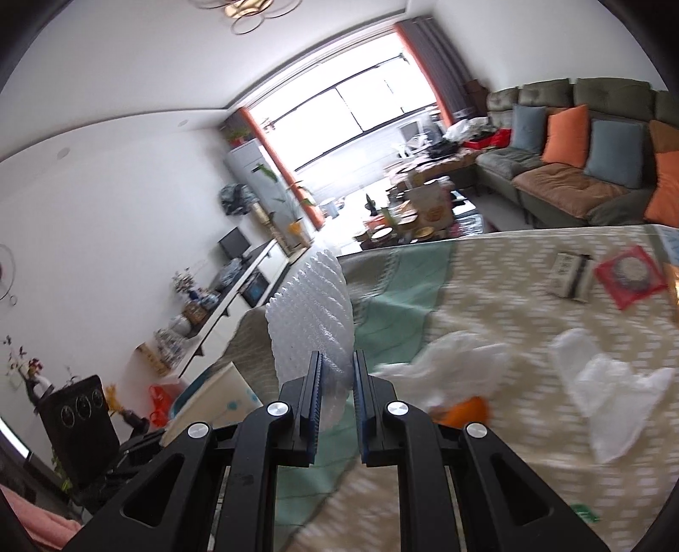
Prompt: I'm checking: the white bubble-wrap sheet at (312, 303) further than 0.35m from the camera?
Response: no

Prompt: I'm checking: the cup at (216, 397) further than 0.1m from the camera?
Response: yes

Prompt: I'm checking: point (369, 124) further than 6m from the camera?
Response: no

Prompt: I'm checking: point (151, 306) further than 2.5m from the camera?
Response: no

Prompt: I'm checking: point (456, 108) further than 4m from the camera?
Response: no

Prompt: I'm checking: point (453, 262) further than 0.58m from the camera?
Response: no

